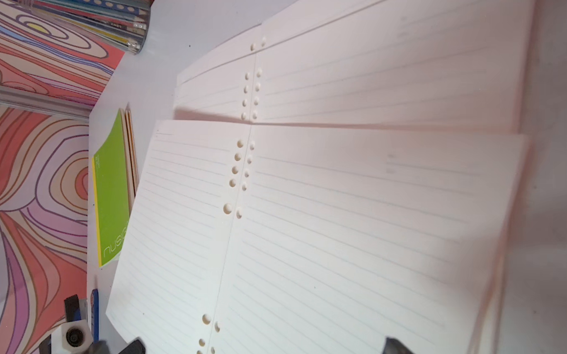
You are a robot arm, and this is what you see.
### What's the distance between the spot at <348, 198> and the spot at <277, 210>? [centimeters] Answer in JSON.
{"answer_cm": 5.2}

### Between the spot at <219, 264> and the spot at <277, 210>, what's closest to the camera? Answer in JSON.
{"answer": "spot at <277, 210>"}

### I want to know how far the spot at <100, 77> is from the camera. [centimeters] Answer in JSON.
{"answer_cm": 63.6}

